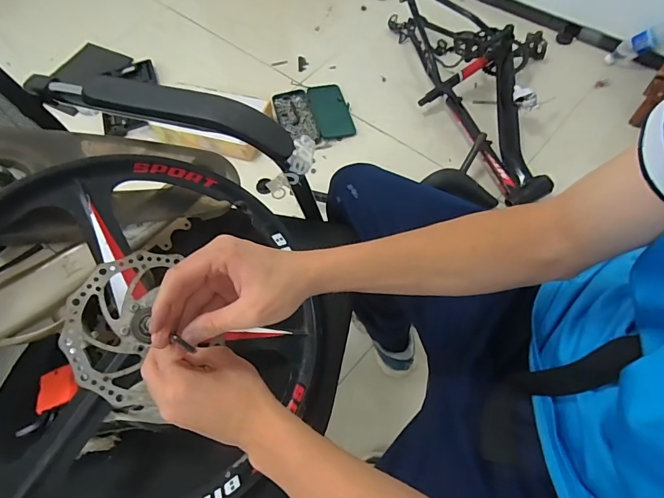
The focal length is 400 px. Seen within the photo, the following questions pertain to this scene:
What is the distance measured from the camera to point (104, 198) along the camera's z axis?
456mm

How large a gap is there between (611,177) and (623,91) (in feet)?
4.573

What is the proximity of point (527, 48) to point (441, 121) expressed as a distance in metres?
0.366

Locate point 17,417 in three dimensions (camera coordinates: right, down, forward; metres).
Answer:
(-0.403, 0.215, 0.498)

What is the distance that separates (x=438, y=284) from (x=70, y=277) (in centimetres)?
41.3

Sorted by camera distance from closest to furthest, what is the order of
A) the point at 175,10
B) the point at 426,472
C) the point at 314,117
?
the point at 426,472 → the point at 314,117 → the point at 175,10

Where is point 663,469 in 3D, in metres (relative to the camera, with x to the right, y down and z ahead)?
(0.211, 0.141, 0.267)

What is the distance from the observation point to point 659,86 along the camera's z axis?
1.175m

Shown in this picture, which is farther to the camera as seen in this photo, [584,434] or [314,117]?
[314,117]

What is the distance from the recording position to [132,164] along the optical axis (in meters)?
0.470

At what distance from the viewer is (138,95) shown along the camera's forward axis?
48.8 cm

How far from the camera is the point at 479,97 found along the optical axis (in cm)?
143.6

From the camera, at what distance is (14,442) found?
0.480 metres

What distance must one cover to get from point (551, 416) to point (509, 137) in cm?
103.5

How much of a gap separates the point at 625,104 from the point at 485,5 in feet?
1.979

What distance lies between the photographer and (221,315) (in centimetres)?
31.3

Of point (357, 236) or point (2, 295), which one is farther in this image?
point (357, 236)

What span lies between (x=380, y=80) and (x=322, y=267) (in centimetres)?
126.4

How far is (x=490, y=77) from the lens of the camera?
137.2cm

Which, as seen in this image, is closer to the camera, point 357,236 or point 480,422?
point 480,422

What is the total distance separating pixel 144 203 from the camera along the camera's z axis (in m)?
0.504

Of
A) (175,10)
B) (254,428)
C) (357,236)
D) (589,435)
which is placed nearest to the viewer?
(254,428)

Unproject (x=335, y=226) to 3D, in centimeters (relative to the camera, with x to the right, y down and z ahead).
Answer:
(0.4, -3.4, 62.4)
